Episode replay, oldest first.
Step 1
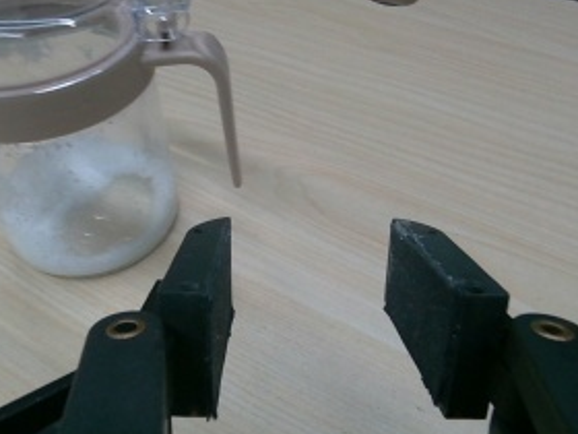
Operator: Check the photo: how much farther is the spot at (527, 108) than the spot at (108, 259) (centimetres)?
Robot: 11 centimeters
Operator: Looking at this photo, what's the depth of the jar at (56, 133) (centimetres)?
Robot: 14 centimeters
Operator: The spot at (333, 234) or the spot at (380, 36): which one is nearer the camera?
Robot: The spot at (333, 234)
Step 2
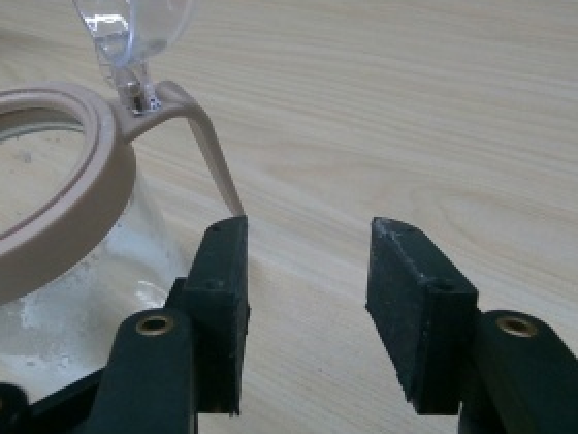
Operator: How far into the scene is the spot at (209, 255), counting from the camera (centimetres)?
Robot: 9 centimeters
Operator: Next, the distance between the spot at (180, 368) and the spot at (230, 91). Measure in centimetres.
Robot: 26 centimeters
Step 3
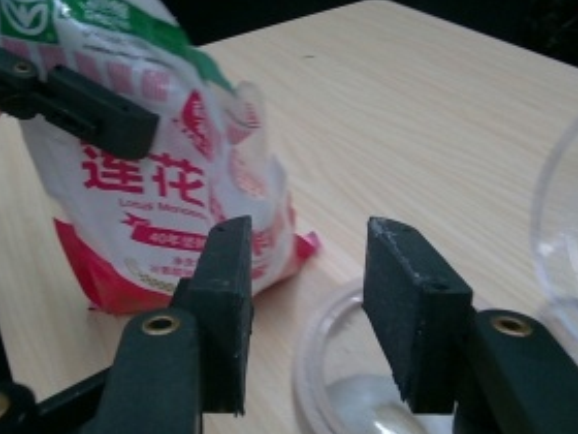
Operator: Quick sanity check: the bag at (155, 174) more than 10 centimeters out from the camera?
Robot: Yes
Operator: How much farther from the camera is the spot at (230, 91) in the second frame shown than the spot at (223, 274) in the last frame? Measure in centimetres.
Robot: 22 centimeters
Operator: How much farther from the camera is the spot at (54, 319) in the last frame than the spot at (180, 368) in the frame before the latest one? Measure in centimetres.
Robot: 21 centimeters
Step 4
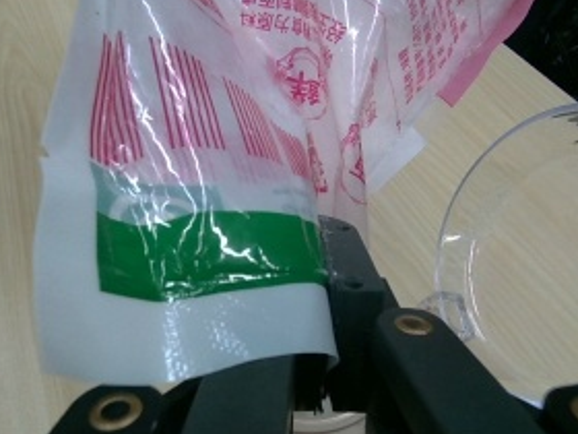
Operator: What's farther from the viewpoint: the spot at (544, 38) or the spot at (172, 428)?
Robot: The spot at (544, 38)
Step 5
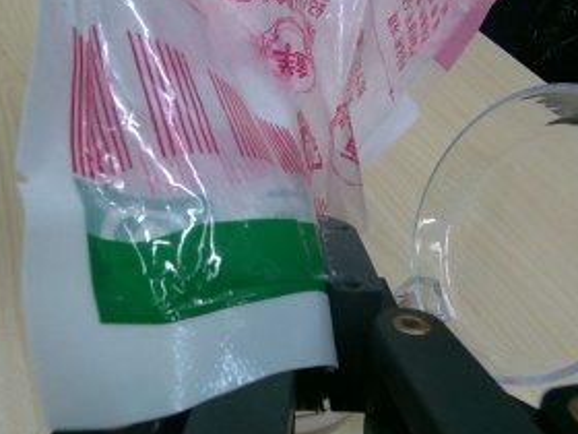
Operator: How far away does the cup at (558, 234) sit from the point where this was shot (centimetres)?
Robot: 35 centimeters
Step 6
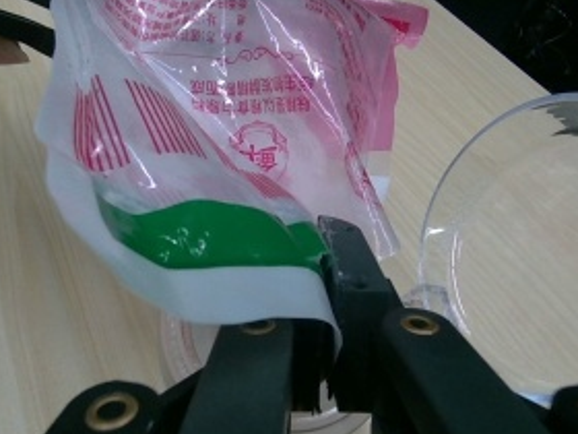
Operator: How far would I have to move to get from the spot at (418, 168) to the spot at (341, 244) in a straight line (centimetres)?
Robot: 29 centimeters
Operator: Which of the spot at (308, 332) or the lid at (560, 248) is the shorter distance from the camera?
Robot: The spot at (308, 332)
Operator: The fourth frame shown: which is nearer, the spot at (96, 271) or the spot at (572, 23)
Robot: The spot at (96, 271)
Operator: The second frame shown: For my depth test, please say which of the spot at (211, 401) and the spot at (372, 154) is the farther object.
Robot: The spot at (372, 154)
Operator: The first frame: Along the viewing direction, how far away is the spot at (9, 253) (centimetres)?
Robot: 20 centimeters
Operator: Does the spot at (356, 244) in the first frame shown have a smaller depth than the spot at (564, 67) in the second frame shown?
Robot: Yes
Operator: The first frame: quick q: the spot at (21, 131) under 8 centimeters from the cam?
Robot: No
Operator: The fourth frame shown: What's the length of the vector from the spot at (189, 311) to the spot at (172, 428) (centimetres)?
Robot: 2 centimeters
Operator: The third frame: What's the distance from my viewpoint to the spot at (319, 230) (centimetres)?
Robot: 32 centimeters
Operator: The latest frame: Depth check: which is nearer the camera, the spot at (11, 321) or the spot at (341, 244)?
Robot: The spot at (341, 244)
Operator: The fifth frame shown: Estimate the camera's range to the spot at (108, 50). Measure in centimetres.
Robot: 7 centimeters
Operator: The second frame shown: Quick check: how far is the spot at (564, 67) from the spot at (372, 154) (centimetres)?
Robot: 14 centimeters
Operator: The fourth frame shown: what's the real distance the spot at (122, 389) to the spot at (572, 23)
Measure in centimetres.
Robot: 210 centimeters
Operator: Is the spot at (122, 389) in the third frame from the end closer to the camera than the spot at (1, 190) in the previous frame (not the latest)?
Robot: Yes
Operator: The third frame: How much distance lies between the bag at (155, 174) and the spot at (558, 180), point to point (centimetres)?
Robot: 14 centimeters
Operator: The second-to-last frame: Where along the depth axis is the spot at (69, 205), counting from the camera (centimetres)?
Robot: 7 centimeters
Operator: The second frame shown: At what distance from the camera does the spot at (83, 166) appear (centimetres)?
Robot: 12 centimeters
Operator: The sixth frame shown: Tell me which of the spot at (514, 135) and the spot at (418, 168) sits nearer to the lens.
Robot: The spot at (514, 135)
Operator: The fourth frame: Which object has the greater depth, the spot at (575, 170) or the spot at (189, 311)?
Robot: The spot at (575, 170)
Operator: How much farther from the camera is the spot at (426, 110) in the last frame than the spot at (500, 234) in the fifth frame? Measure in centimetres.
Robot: 9 centimeters
